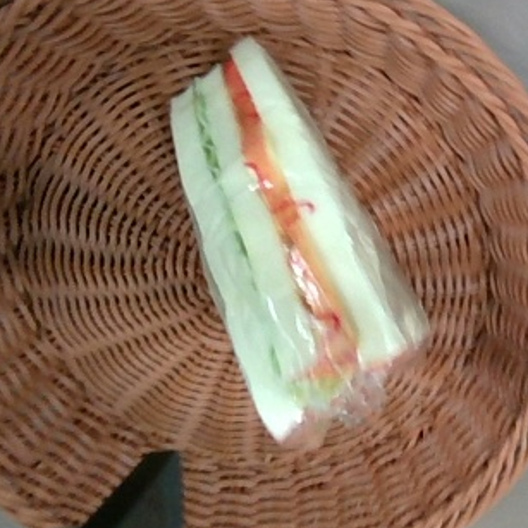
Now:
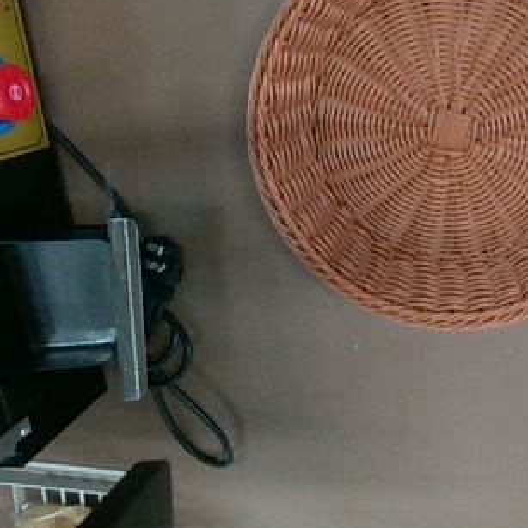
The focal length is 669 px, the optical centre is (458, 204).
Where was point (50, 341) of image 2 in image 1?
out of view
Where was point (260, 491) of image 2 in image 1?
out of view
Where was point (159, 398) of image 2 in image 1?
out of view
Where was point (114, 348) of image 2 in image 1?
out of view
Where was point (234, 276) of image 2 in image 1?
out of view
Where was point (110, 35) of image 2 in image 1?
out of view
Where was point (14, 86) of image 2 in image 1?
out of view
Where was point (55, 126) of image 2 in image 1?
out of view
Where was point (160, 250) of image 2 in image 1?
out of view
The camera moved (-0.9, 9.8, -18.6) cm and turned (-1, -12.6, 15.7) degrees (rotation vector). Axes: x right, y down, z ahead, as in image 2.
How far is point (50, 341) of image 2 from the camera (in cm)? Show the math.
In image 1: out of view, so can't triangulate
Estimated depth ≈ 53.6 cm
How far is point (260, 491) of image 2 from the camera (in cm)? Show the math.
In image 1: out of view, so can't triangulate
Estimated depth ≈ 64.4 cm
